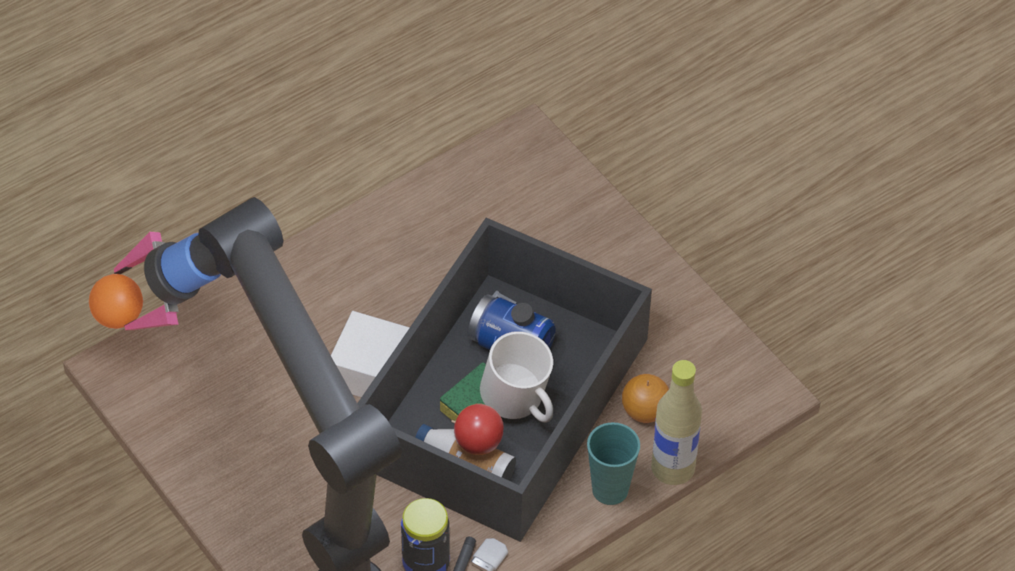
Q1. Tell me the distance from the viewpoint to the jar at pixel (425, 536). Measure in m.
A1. Looks like 3.6 m.

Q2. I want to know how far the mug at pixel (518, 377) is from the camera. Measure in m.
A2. It's roughly 3.8 m from the lens.

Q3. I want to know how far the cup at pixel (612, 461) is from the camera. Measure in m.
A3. I'd say 3.8 m.

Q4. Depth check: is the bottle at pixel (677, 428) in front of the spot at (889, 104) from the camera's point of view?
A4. yes

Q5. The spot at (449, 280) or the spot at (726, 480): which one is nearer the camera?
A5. The spot at (449, 280) is closest.

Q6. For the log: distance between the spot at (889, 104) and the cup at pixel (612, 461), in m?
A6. Around 1.7 m, point to point.

